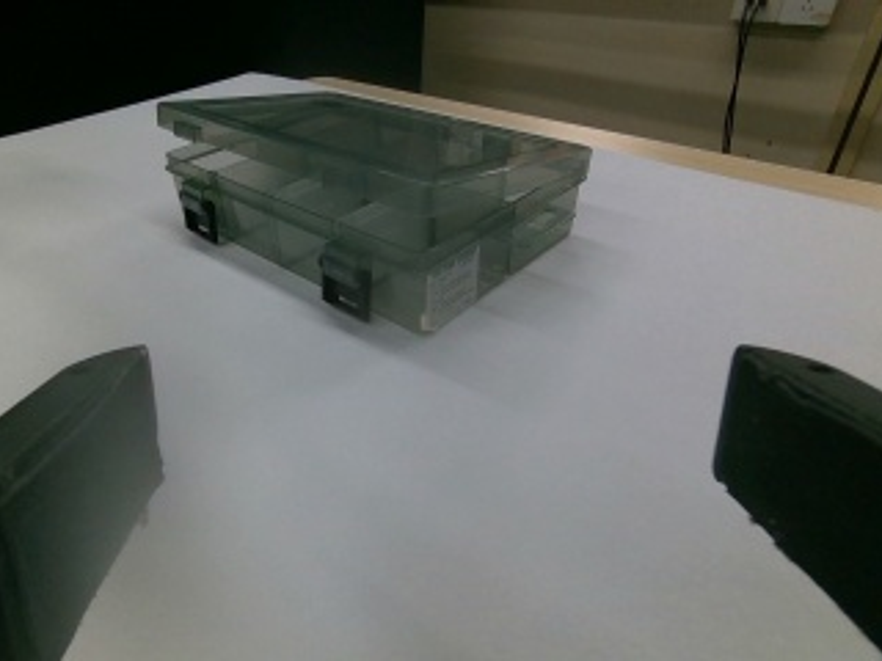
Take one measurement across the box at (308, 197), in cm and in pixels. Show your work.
Real size ≈ 21.1 cm
Edge pixels: (168, 167), (545, 248)
Apparent size = √((545 - 168)² + (248 - 167)²) = 386 px
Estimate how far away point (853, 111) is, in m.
1.201
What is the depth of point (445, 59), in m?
1.689
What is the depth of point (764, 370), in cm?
7.9
